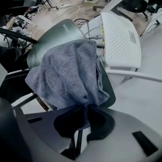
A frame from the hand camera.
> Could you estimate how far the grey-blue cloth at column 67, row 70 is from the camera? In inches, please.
3.6
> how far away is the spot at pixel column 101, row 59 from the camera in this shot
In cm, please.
11.0
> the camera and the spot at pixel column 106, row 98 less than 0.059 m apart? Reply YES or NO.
NO
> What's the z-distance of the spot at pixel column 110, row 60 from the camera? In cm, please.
8.9
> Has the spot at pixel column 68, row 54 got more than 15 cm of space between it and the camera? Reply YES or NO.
NO
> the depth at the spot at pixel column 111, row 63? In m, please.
0.090
